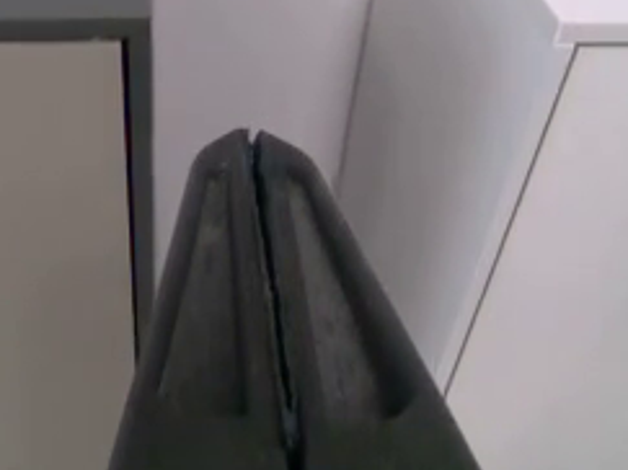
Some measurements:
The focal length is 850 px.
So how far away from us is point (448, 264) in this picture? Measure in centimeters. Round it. 47 cm.
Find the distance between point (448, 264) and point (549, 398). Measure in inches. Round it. 4 in.
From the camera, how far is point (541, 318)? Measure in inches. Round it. 18 in.
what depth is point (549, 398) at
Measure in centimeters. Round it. 52 cm.
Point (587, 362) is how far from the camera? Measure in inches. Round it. 20 in.
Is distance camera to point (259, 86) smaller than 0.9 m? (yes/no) Yes.
